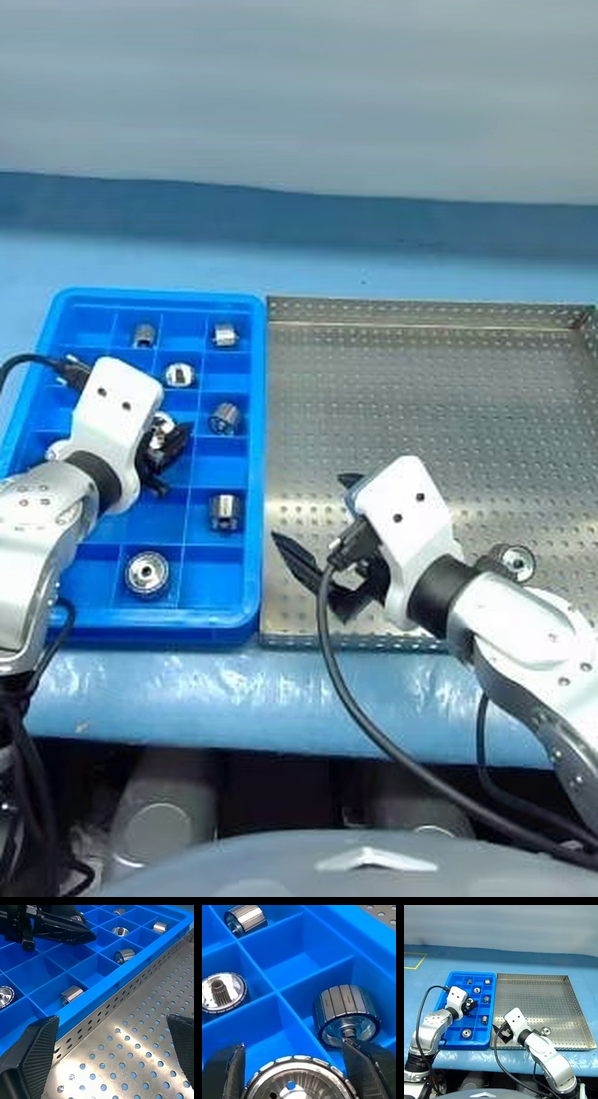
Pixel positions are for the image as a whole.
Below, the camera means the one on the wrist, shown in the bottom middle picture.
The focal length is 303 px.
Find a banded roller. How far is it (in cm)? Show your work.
Position in the image: (346, 1016)
Edge pixels: (315, 1023), (373, 1007)
Size in pixels = √((373 - 315)² + (1023 - 1007)²) = 60 px
Actual size ≈ 3.1 cm
Depth = focal length × actual size / size in pixels = 303 × 3.1 / 60 = 15.7 cm
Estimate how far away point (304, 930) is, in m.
0.215
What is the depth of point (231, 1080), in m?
0.084
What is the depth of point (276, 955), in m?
0.218
